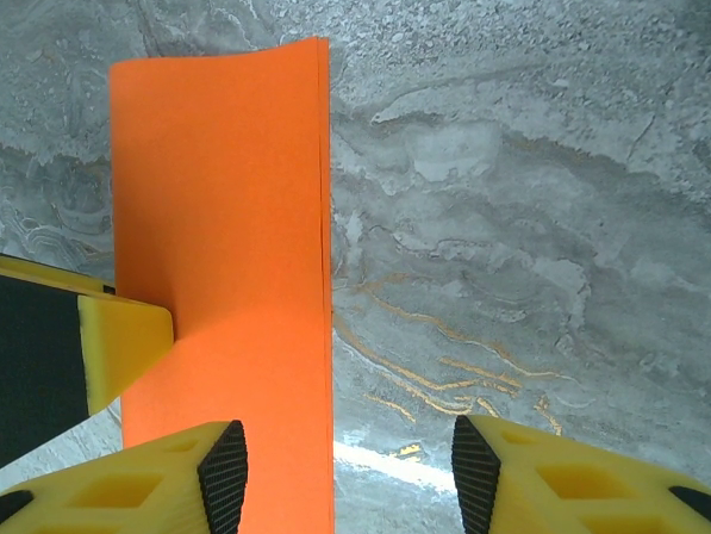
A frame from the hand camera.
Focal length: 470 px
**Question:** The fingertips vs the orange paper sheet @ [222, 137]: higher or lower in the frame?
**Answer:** Lower.

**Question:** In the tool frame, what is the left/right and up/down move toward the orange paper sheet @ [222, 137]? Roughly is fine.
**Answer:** Left 44 mm, up 42 mm.

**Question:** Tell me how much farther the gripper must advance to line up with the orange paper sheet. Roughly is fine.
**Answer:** Around 99 mm.

